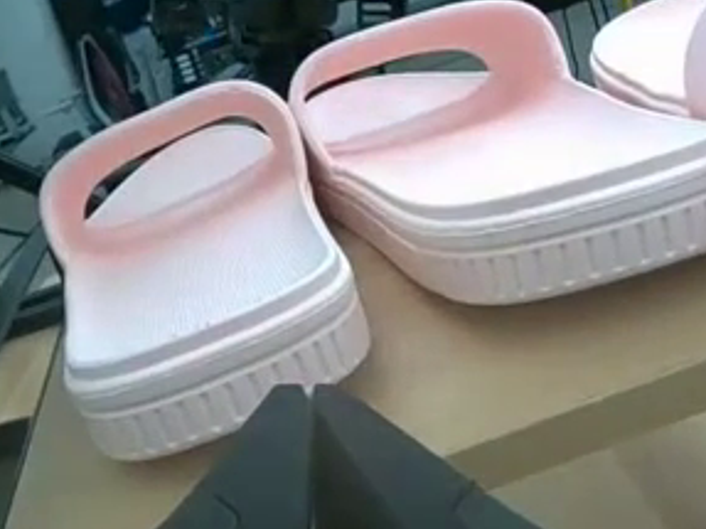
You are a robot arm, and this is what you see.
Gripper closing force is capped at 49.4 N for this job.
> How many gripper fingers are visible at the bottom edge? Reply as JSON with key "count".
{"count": 2}
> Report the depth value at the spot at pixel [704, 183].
Approximately 183 millimeters
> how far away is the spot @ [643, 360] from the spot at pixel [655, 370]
Approximately 5 millimeters
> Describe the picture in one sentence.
A tilted close-up from a gripper camera shows pale pink sandals on a light wooden surface, with a cluttered room blurred behind them.
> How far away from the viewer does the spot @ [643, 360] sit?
Approximately 176 millimeters
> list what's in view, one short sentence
Pink slip-on sandals, a light wooden surface, dark gripper fingers and a blurry, cluttered background.
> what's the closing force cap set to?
49.4 N
